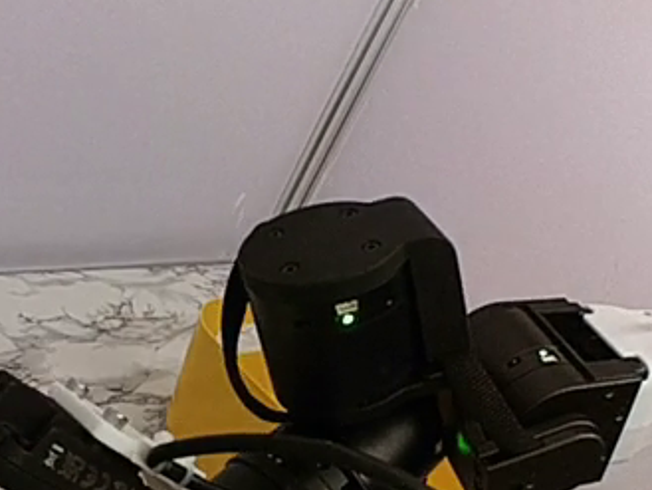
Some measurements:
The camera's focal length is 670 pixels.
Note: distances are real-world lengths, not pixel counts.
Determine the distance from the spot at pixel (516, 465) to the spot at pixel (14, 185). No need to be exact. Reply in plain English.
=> From the spot at pixel (516, 465) to the spot at pixel (14, 185) it is 22 in.
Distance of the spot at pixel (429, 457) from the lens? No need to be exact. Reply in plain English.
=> Relative to the camera, the spot at pixel (429, 457) sits at a depth of 10 in.
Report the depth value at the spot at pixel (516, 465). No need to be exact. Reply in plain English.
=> The distance between the lens and the spot at pixel (516, 465) is 9 in.
